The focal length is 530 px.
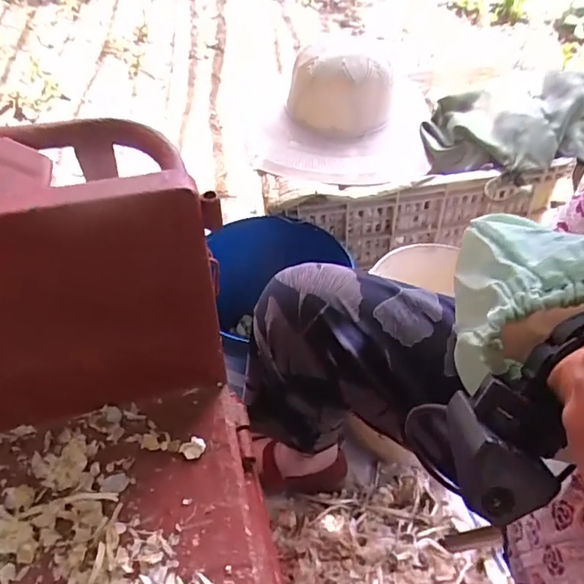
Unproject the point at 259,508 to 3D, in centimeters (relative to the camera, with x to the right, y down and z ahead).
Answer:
(-2.9, 19.5, 47.3)

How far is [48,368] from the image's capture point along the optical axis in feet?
1.355

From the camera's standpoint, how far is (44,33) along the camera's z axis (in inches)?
73.04

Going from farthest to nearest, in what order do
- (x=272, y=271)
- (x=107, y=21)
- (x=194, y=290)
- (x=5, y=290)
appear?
(x=107, y=21) > (x=272, y=271) > (x=194, y=290) > (x=5, y=290)

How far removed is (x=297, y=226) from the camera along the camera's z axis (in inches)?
33.29

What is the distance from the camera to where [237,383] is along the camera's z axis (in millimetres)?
806

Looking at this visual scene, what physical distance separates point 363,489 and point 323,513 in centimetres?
8.0

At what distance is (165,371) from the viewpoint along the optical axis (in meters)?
0.468

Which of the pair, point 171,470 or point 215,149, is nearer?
point 171,470

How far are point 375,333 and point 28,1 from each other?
227.8 centimetres

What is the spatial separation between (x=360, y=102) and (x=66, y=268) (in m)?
0.621

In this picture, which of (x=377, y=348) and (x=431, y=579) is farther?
(x=431, y=579)

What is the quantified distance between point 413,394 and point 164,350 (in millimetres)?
226

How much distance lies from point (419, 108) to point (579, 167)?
307 millimetres

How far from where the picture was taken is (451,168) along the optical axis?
0.870 m

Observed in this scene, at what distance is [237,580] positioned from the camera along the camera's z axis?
1.343 feet

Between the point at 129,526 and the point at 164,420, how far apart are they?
0.094m

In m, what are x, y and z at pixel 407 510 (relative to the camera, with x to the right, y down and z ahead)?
(0.173, 0.328, 0.789)

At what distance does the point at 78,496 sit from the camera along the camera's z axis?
448 millimetres

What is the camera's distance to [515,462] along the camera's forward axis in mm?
202

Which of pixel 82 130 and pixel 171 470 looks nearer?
pixel 82 130

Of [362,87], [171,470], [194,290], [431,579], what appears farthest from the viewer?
[362,87]

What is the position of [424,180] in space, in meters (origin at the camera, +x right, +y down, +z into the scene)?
(0.210, -0.176, 0.830)
